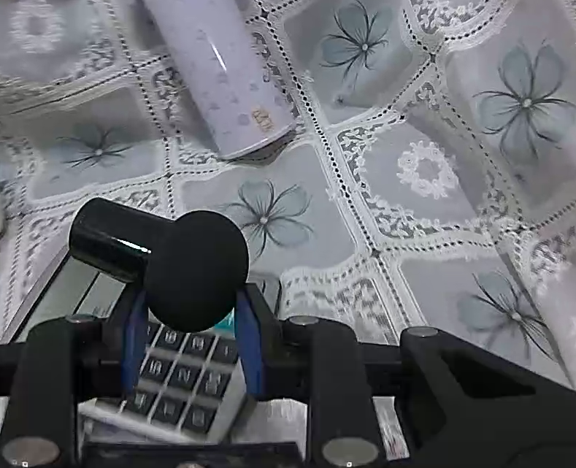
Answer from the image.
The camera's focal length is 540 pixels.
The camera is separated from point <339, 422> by 69 mm.
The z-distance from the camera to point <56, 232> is 380 mm.
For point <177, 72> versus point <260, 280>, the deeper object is point <177, 72>.
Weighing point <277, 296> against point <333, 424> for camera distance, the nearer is point <333, 424>.
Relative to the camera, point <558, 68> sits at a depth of 256 mm.
